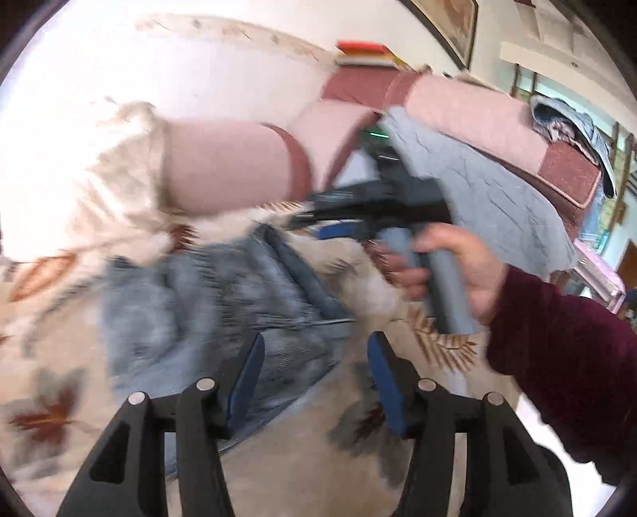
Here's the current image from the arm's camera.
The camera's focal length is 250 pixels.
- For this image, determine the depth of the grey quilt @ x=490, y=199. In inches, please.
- 16.3 inches
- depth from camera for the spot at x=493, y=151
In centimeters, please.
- 39.0 centimeters
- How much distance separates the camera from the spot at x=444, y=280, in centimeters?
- 18.3 centimeters
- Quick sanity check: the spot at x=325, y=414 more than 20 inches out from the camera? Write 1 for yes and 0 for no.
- 0
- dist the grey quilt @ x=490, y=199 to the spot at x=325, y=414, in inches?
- 20.4 inches
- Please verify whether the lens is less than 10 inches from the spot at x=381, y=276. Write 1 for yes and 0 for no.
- 0
